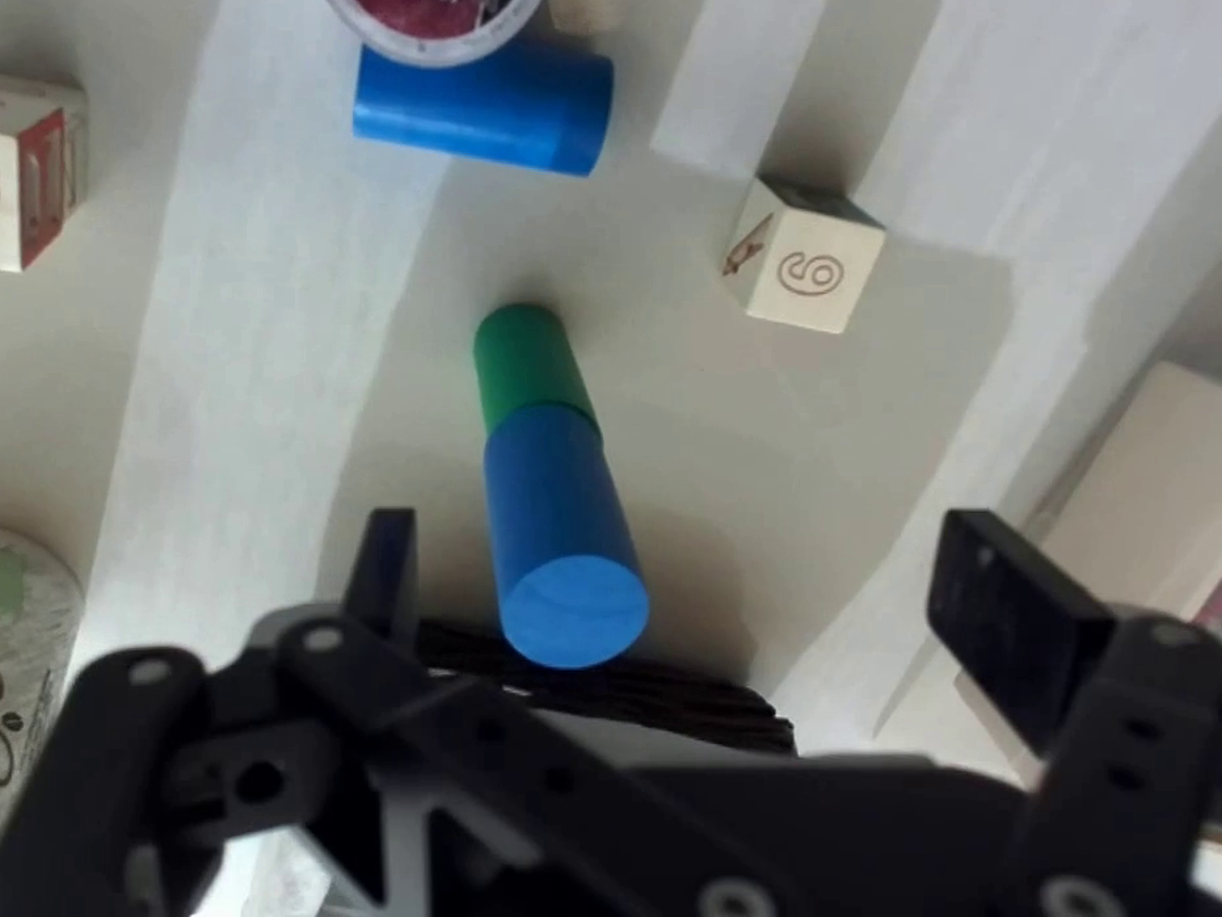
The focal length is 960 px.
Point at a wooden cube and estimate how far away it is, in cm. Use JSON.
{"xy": [801, 259], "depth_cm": 24.8}
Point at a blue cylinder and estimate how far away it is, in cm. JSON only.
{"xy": [568, 571], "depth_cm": 18.0}
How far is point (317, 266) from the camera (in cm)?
27.0
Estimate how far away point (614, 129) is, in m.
0.26
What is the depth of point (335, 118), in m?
0.25
